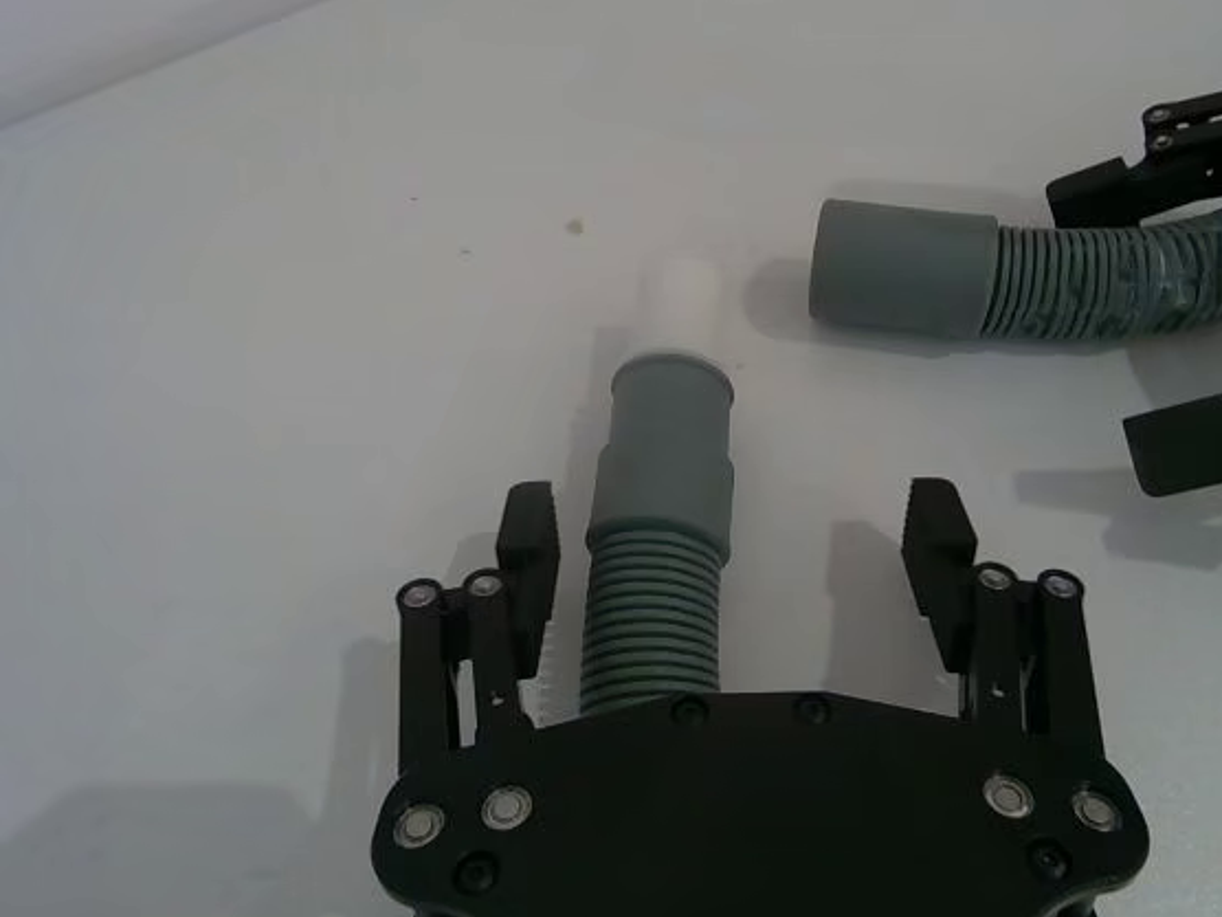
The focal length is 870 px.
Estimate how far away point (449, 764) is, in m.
0.097
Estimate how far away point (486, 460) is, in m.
0.181
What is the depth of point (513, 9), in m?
0.274
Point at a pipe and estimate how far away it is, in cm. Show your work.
Location: (651, 619)
Edge pixels: (587, 530), (728, 540)
Size in the image = sqrt((728 - 587)^2 + (540 - 530)^2) = 141 px
True size: about 2.4 cm
Distance = focal length * true size / size in the image = 870 * 2.4 / 141 = 14.8 cm
